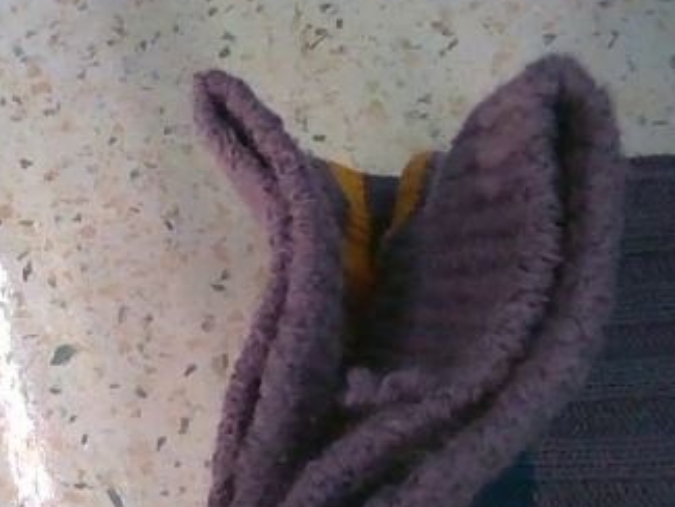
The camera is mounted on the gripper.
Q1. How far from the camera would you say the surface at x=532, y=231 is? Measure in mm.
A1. Approximately 75 mm.

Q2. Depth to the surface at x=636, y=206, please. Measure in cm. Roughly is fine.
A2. Approximately 14 cm.

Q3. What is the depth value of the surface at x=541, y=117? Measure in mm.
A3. Approximately 78 mm.

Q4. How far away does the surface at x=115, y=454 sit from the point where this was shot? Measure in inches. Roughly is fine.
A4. Approximately 6 in.

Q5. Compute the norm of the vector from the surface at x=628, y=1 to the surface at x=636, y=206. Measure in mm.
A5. Approximately 41 mm.

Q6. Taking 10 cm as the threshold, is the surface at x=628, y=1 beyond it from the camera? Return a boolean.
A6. True

